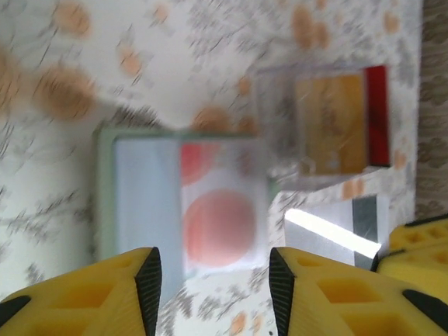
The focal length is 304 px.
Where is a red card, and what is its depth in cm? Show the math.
Location: (377, 115)
Endpoints: (376, 67), (379, 165)
Span in the image = √((379 - 376)² + (165 - 67)²) = 98 px
Real span ≈ 8.5 cm
Distance from the camera = focal length · real span / span in the image = 304 · 8.5 / 98 = 26.4 cm
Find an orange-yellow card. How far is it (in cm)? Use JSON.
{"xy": [331, 123], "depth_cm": 26.4}
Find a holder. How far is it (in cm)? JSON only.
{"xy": [146, 197], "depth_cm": 16.8}
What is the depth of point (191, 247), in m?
0.204
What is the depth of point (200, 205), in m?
0.204
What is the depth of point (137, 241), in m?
0.164
